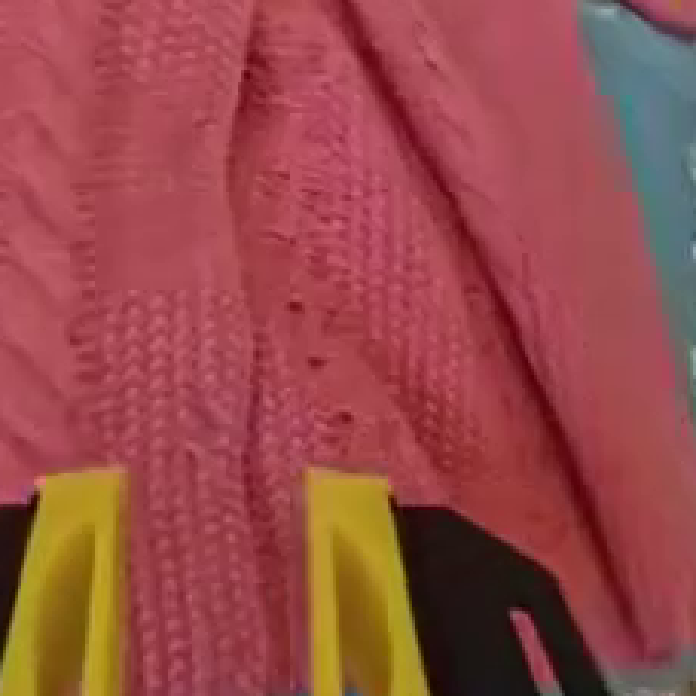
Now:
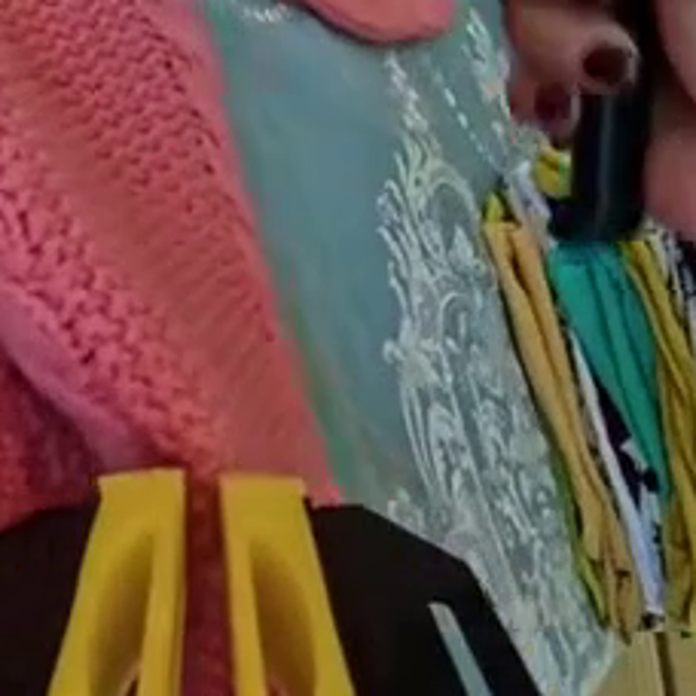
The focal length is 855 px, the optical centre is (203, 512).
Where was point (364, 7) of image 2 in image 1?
[676, 6]
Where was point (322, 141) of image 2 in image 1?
[646, 104]
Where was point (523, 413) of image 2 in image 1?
out of view
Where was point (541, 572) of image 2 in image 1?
out of view
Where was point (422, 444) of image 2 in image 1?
out of view
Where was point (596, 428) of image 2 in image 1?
out of view
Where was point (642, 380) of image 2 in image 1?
out of view
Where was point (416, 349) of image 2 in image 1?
out of view
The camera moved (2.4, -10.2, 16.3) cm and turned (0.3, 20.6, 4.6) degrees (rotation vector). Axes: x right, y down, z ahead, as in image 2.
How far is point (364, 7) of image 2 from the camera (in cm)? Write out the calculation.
Same point in image 1: (676, 6)
Lens distortion: too large to triangulate
Depth: about 46.6 cm
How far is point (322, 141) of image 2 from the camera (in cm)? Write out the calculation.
Same point in image 1: (646, 104)
Lens distortion: too large to triangulate
Depth: about 40.1 cm
